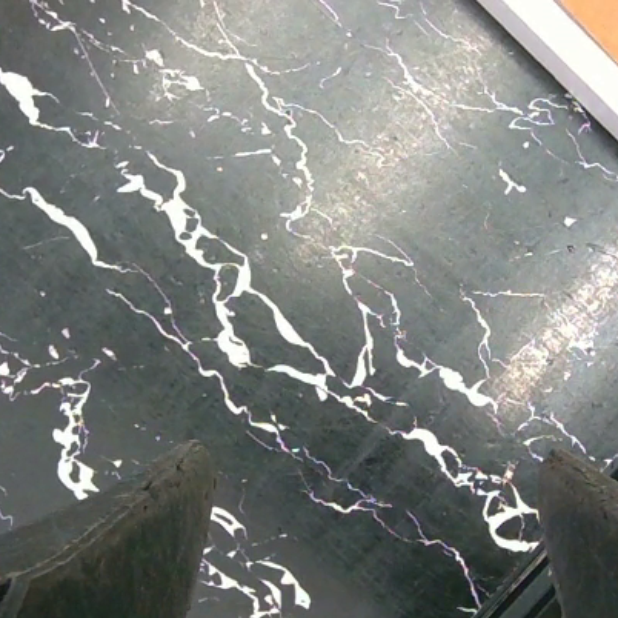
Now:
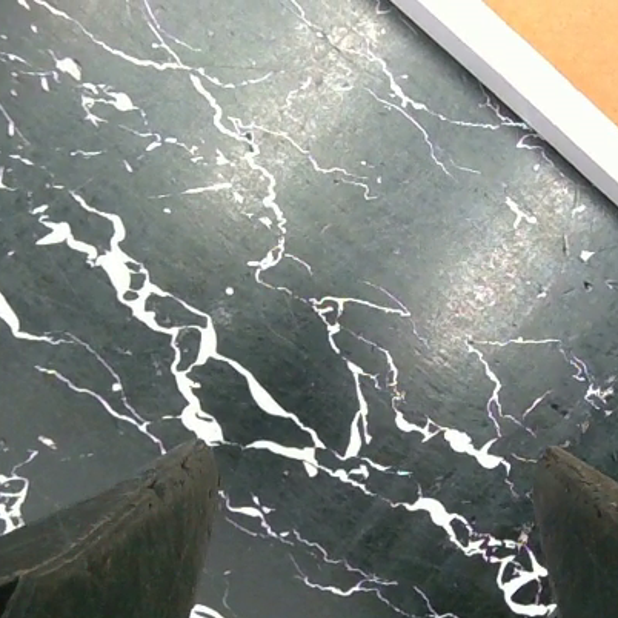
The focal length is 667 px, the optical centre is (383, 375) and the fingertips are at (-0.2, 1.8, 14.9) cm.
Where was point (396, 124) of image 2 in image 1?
[407, 106]
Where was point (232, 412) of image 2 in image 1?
[259, 339]
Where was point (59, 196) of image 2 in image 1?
[137, 154]
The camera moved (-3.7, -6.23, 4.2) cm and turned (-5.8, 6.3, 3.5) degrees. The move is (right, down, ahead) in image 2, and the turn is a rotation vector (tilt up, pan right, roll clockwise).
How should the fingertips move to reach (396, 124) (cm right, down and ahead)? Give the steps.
Same point in image 1: (407, 106)
Lens distortion: small
Without the rotation = (407, 106) rotated by (5.8, -6.3, -3.5) degrees = (313, 24)
Shift in y = 24 − 124 = -100 px
Pixels from centre = 24 − 375 = -351 px
Depth = (focal length × move down − pixels from centre × move ahead) / shift = (667 × (-6.23) − (-351) × 4.2) / (-100) = (-4155.41 − (-1474.2)) / (-100) = -2681.21 / (-100) = 26.8 cm
Right of the camera = (x − centre x) × depth / focal length = (396 − 383) × 26.8 / 667 = 0.5 cm
Down from the camera = (y − centre y) × depth / focal length = (124 − 375) × 26.8 / 667 = -10.1 cm
From the fingertips = (right, down, depth) − fingertips = (0.5, -10.1, 26.8) − (-0.2, 1.8, 14.9) = (0.7, -11.9, 11.9) cm
Is that point where the fingertips would close? no
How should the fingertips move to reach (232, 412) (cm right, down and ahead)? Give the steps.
Same point in image 1: (259, 339)
Lens distortion: small
Without the rotation = (259, 339) rotated by (5.8, -6.3, -3.5) degrees = (175, 279)
Shift in y = 279 − 412 = -133 px
Pixels from centre = 279 − 375 = -96 px
Depth = (focal length × move down − pixels from centre × move ahead) / shift = (667 × (-6.23) − (-96) × 4.2) / (-133) = (-4155.41 − (-403.2)) / (-133) = -3752.21 / (-133) = 28.2 cm
Right of the camera = (x − centre x) × depth / focal length = (232 − 383) × 28.2 / 667 = -6.4 cm
Down from the camera = (y − centre y) × depth / focal length = (412 − 375) × 28.2 / 667 = 1.6 cm
From the fingertips = (right, down, depth) − fingertips = (-6.4, 1.6, 28.2) − (-0.2, 1.8, 14.9) = (-6.2, -0.2, 13.3) cm
Is that point where the fingertips would close? no
